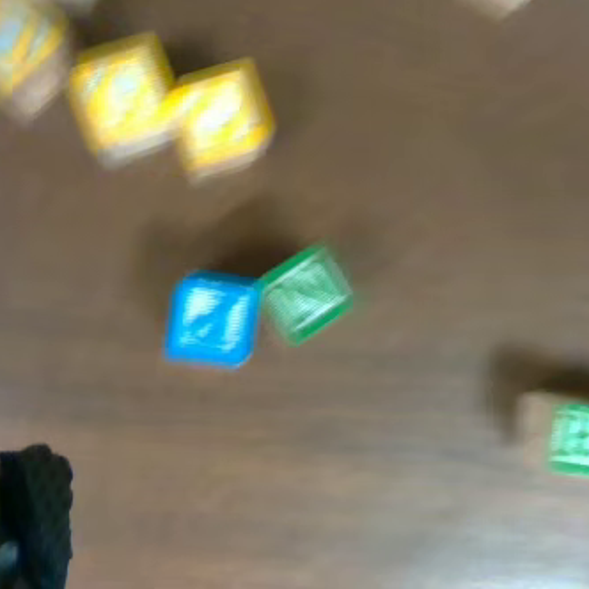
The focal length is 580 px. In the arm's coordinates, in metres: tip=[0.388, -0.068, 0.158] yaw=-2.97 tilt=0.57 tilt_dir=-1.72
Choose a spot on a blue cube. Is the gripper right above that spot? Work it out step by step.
Blue cube: at (213, 323)
Where the gripper would land: (277, 375)
Error right in the picture ~ -0.027 m
Error up in the picture ~ 0.023 m
Picture right, in the arm's axes = (cos(yaw), sin(yaw)) = (cos(-2.97), sin(-2.97)) = (-0.985, -0.171)
Picture up, in the arm's axes = (-sin(yaw), cos(yaw)) = (0.171, -0.985)
Move = error right * picture right + error up * picture up = -0.027 * (-0.985, -0.171) + 0.023 * (0.171, -0.985) = (0.031, -0.018) m
New position = tip + move = (0.388, -0.068) + (0.031, -0.018) = (0.419, -0.086) m
Distance to move = sqrt(0.031**2 + (-0.018)**2) = 0.036 m
Lined up (within 0.02 m)? 0.036 >= 0.02, so no
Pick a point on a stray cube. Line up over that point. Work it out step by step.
Stray cube: at (307, 295)
Where the gripper would land: (277, 375)
Error right in the picture ~ 0.009 m
Error up in the picture ~ 0.035 m
Picture right, in the arm's axes = (cos(yaw), sin(yaw)) = (cos(-2.97), sin(-2.97)) = (-0.985, -0.171)
Picture up, in the arm's axes = (-sin(yaw), cos(yaw)) = (0.171, -0.985)
Move = error right * picture right + error up * picture up = 0.009 * (-0.985, -0.171) + 0.035 * (0.171, -0.985) = (-0.003, -0.036) m
New position = tip + move = (0.388, -0.068) + (-0.003, -0.036) = (0.385, -0.104) m
Distance to move = sqrt((-0.003)**2 + (-0.036)**2) = 0.036 m
Already lined up (within 0.02 m)? 0.036 >= 0.02, so no
